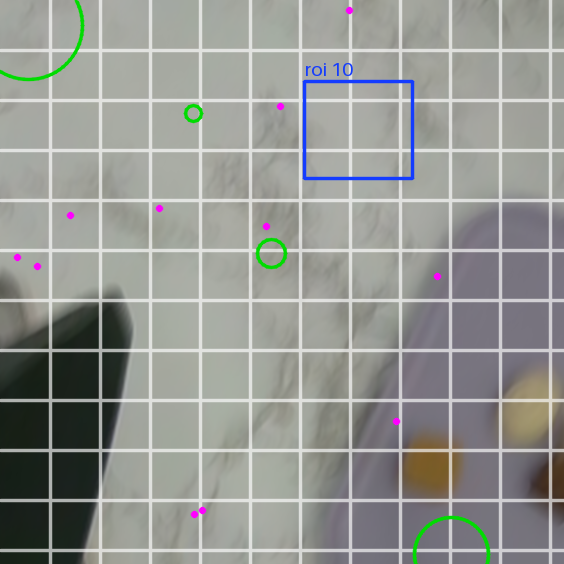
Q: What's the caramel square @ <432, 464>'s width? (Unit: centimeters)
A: 2.7 cm.
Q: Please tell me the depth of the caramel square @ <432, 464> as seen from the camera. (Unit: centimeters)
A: 41.0 cm.
